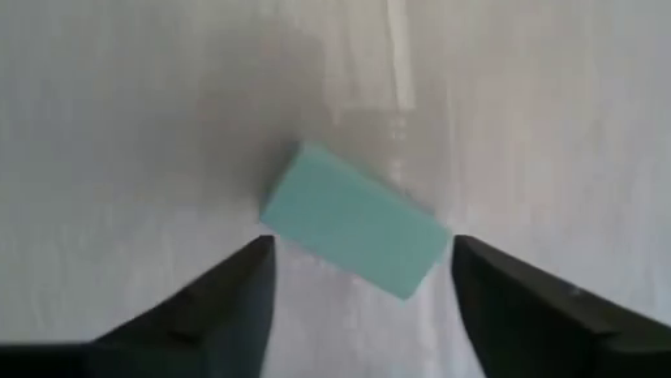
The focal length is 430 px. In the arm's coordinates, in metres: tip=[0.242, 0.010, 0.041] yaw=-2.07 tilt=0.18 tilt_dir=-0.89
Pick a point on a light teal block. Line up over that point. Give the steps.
Light teal block: at (319, 201)
Spot straight below the gripper: (339, 209)
Gap right in the picture ≈ -0.009 m
Gap up in the picture ≈ 0.006 m
Picture right, in the arm's axes = (cos(yaw), sin(yaw)) = (cos(-2.07), sin(-2.07)) = (-0.479, -0.878)
Picture up, in the arm's axes = (-sin(yaw), cos(yaw)) = (0.878, -0.479)
Move = gap right × picture right + gap up × picture up = -0.009 × (-0.479, -0.878) + 0.006 × (0.878, -0.479) = (0.010, 0.005) m
Target = tip + move = (0.242, 0.010) + (0.010, 0.005) = (0.252, 0.015) m
Distance to move = √(0.010² + 0.005²) = 0.011 m
Lined up already (within 0.02 m)? 0.011 < 0.02, so yes
